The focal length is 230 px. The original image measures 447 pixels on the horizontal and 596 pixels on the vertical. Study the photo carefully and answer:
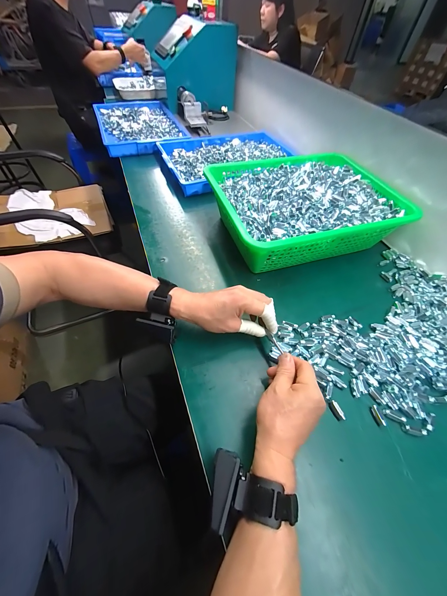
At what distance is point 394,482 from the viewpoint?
295 mm

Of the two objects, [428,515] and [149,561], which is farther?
[149,561]

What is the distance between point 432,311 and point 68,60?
6.118ft

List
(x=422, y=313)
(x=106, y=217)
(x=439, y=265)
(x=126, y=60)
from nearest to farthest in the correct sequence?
1. (x=422, y=313)
2. (x=439, y=265)
3. (x=106, y=217)
4. (x=126, y=60)

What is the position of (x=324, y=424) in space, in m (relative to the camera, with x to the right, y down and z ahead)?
(0.146, 0.183, 0.337)

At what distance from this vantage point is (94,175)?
1.61 metres

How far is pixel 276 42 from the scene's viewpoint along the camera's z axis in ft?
5.54

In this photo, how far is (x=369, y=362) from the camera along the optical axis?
0.38 metres

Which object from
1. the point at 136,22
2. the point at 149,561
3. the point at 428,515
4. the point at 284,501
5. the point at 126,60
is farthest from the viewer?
the point at 136,22

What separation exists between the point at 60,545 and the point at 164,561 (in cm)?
15.6

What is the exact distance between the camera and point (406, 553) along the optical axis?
0.26 meters

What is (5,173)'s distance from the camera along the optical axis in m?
1.73

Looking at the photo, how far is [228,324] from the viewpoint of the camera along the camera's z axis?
1.150 feet

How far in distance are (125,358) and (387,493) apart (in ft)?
3.65

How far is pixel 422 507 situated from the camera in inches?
11.05

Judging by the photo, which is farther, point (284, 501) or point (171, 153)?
point (171, 153)

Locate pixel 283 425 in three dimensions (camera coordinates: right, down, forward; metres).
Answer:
(0.069, 0.147, 0.267)

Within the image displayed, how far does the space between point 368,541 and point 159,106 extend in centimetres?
140.4

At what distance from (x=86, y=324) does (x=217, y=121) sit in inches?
45.40

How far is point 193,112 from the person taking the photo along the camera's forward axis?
34.87 inches

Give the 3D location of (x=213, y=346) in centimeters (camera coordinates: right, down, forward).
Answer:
(-1.7, 8.4, 40.4)

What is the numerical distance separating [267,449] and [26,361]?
1256 mm

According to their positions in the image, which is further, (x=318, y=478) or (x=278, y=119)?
(x=278, y=119)
